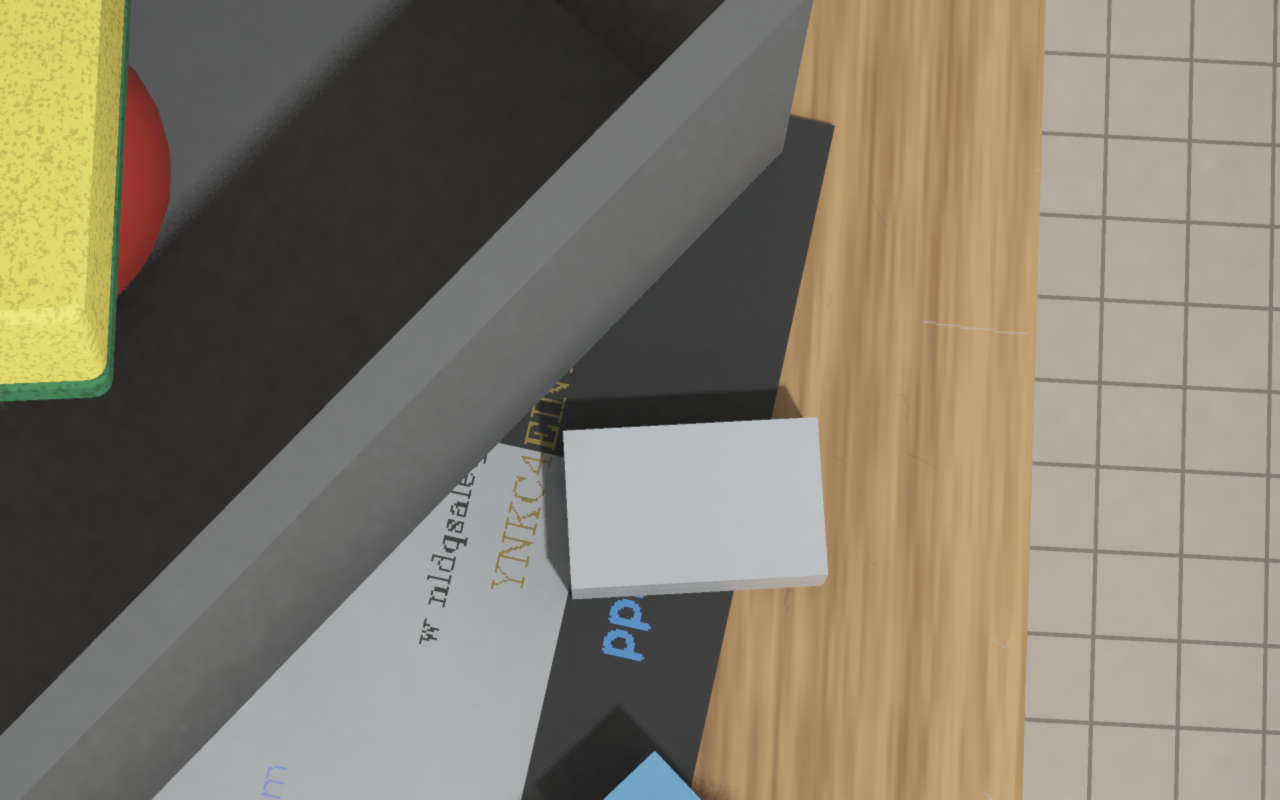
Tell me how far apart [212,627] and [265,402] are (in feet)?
0.379

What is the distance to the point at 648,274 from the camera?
69.2 cm

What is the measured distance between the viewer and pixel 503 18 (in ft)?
2.347

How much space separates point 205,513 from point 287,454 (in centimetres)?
12.1

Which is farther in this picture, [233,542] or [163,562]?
[163,562]

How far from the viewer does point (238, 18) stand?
2.345 ft

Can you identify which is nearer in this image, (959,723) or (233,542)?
(233,542)

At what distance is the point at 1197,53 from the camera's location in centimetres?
153.3

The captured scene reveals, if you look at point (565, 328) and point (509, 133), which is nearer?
point (565, 328)

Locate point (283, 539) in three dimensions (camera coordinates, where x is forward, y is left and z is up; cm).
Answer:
(58.2, 6.6, -2.6)

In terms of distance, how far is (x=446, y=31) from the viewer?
71.5cm

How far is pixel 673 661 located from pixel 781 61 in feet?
0.470

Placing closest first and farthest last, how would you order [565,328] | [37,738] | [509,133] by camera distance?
[37,738] → [565,328] → [509,133]

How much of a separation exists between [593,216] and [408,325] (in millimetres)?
40

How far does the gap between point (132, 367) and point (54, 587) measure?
0.052 metres

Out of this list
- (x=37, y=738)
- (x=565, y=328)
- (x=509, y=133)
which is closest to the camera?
(x=37, y=738)

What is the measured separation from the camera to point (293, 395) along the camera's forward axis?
0.699m

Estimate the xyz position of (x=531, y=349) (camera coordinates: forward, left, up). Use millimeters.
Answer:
(644, 22, 10)

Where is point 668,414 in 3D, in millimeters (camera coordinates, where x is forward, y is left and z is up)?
(702, -6, -3)

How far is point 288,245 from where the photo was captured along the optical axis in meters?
0.705

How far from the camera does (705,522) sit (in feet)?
2.227

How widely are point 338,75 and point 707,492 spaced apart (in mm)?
129

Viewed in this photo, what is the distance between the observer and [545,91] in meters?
0.712
